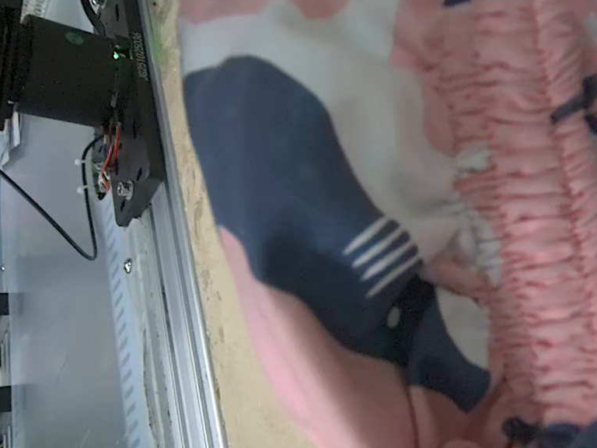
Query: So how far away from us is the spot at pixel <579, 372> in this picture in centimeters? Number only.
Result: 7.0
Query: What is the distance between the camera and the spot at pixel <176, 208> in centimeters? Number only.
Result: 36.5
Query: Quick check: how far is the spot at pixel <567, 369> from the spot at pixel <406, 445> in centimeters? Number only.
Result: 2.7
Query: Tell me if the spot at pixel <85, 442> is farther away than the spot at pixel <155, 290>. Answer yes or no.
Result: yes
Query: Estimate the camera's range to the spot at pixel <567, 369>. Measure in centimeters. Number only.
Result: 7.1
Query: Distance of the spot at pixel <406, 445> from the lens in centimeters? Number only.
Result: 7.7
